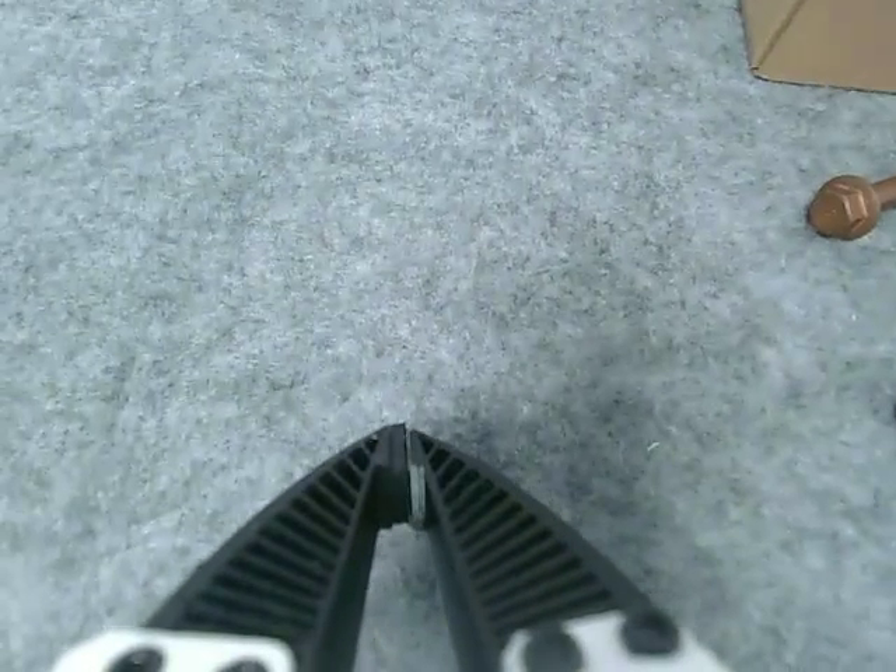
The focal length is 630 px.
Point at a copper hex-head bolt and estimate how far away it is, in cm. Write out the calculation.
Pixel: (847, 203)
Opposite edges: (851, 175), (851, 240)
Apparent size = 240 - 175 = 65 px
Actual size: about 2.0 cm
Depth = focal length * actual size / apparent size = 630 * 2.0 / 65 = 19.4 cm
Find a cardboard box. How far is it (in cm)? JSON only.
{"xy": [829, 42], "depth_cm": 21.6}
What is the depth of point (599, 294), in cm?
18.8
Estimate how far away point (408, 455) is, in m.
0.12
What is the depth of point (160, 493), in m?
0.16
